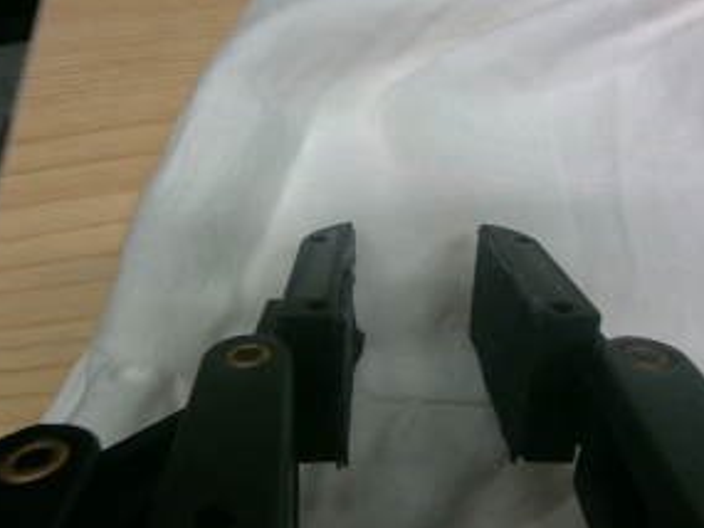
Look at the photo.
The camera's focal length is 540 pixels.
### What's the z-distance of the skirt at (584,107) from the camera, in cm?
14.1 centimetres

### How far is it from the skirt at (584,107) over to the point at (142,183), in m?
0.118 metres

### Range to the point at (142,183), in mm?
137 millimetres

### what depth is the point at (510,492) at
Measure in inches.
3.5 inches

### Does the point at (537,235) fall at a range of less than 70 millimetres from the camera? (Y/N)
N

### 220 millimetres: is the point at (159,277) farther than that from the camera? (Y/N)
N

